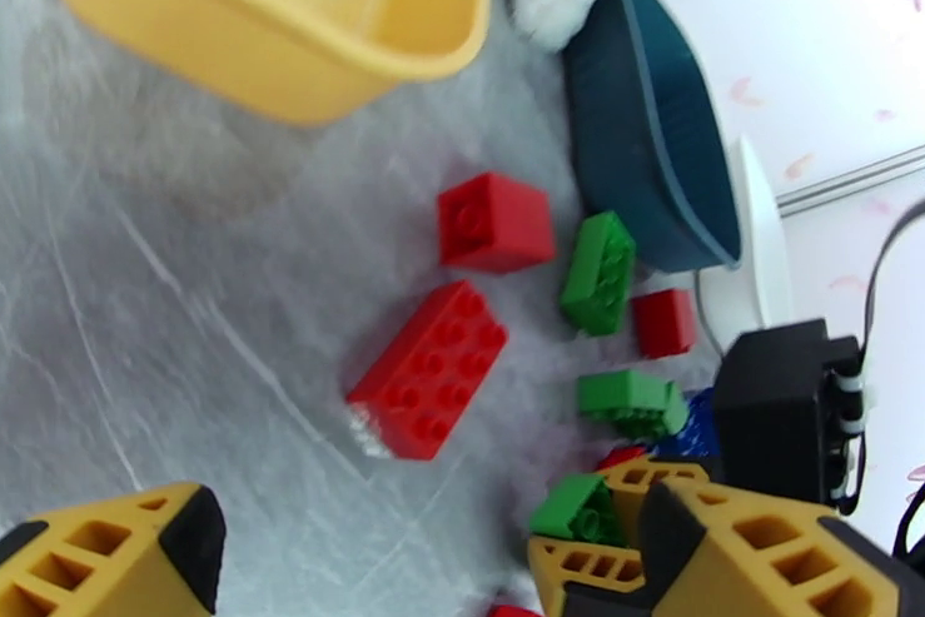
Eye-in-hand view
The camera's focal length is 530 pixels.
Would the dark teal tray at column 649, row 147 appear on the left or right if this photo were shown unmirrored? -> right
Compared with the spot now at the image centre, does the dark teal tray at column 649, row 147 slip out of the picture later or earlier when the camera turns right? -> later
